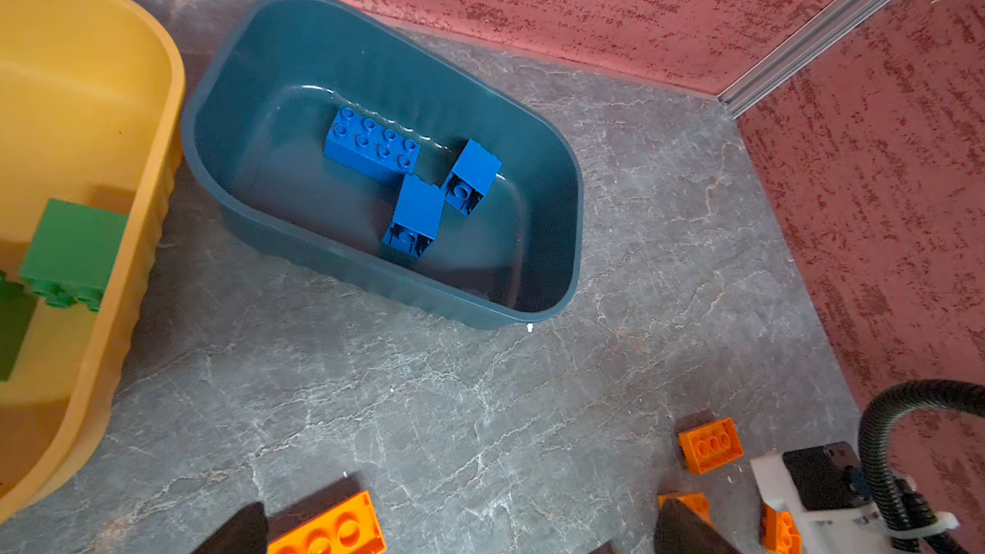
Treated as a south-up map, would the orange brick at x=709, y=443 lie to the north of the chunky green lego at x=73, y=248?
yes

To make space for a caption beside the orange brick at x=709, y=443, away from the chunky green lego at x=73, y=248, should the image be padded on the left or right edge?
right

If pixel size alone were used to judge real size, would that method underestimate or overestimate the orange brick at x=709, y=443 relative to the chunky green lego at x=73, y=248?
underestimate

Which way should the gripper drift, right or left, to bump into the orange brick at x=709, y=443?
right

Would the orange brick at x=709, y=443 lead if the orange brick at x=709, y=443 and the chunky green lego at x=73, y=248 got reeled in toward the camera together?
no

